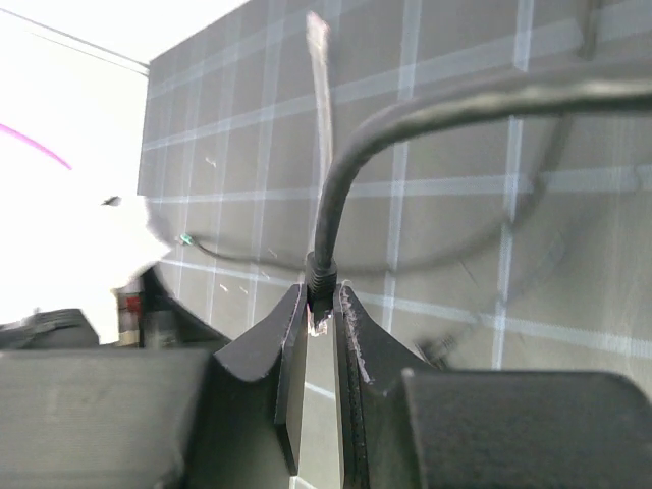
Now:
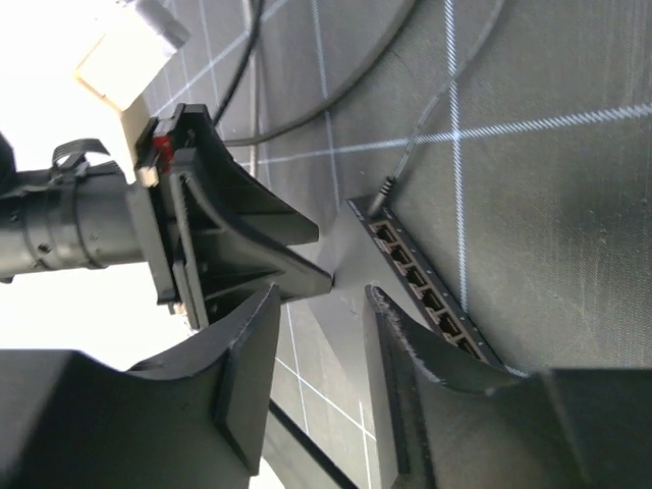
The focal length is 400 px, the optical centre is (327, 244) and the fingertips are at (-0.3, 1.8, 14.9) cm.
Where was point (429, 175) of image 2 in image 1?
[479, 345]
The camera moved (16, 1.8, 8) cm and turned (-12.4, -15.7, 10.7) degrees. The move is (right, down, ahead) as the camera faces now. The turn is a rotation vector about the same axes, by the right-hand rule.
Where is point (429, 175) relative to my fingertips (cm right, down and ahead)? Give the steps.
Match in image 1: (479, 345)
Lens distortion: small
Without the rotation = (479, 345) rotated by (12.4, 15.7, -10.7) degrees = (628, 220)
Shift in x = 628 - 429 = 199 px
Pixels from centre = 628 - 327 = 301 px
Depth = (focal length · move right - pixels from centre · move ahead) / shift = (400 · 16 - 301 · 8) / 199 = (6400 - 2408) / 199 = 3992 / 199 = 20.1 cm
Right of the camera = (x - centre x) · depth / focal length = (429 - 327) · 20.1 / 400 = 5.1 cm
Down from the camera = (y - centre y) · depth / focal length = (175 - 244) · 20.1 / 400 = -3.5 cm
From the fingertips = (right, down, depth) - fingertips = (5.1, -3.5, 20.1) - (-0.3, 1.8, 14.9) = (5.4, -5.3, 5.2) cm
Would closing now pinch that exact spot? no
